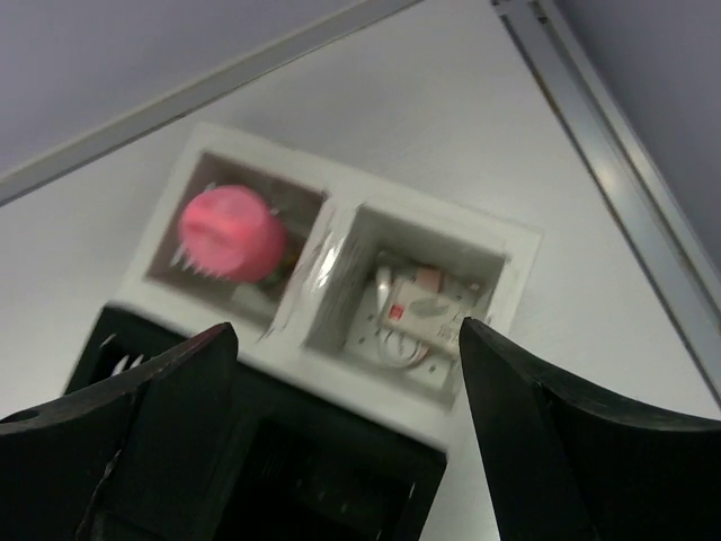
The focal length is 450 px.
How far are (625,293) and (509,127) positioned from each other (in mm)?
149

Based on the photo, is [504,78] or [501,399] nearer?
[501,399]

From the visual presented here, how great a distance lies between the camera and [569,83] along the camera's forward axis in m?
0.351

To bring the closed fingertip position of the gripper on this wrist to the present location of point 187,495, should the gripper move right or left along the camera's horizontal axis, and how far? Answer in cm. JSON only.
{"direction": "left", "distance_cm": 3.8}

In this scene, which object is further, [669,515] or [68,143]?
[68,143]

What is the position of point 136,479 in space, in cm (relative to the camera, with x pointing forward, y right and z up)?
(8.5, -4.4, -4.0)

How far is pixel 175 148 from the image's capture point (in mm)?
381

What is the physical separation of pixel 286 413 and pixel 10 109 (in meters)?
0.364

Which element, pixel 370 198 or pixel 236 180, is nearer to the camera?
pixel 370 198

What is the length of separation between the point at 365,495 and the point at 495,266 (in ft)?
0.604

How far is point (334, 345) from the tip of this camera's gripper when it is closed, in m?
0.131

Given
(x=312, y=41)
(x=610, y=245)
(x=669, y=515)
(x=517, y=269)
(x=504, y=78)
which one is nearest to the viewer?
(x=669, y=515)

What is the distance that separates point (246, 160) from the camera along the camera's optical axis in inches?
8.89

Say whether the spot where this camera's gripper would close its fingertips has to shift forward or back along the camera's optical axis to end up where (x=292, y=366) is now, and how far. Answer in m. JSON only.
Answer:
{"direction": "forward", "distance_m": 0.055}

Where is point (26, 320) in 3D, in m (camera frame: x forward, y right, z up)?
(0.377, -0.288, -0.040)

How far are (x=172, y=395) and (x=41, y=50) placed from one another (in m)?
0.357

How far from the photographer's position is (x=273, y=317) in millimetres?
222

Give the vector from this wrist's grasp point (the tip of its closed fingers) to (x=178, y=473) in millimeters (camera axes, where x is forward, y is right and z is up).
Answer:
(-46, -38, -28)

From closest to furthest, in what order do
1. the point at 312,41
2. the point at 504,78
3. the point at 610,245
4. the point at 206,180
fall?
the point at 206,180
the point at 610,245
the point at 504,78
the point at 312,41

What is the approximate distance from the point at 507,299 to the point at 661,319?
0.182 m

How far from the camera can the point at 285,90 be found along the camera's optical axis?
375mm

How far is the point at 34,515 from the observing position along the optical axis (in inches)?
2.44

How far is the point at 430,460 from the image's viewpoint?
190 millimetres

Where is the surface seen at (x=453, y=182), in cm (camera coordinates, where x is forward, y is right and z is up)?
(34.2, 6.9, 7.0)

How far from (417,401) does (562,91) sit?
0.288 m

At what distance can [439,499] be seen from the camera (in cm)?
30.8

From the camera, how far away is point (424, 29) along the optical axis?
14.41 inches
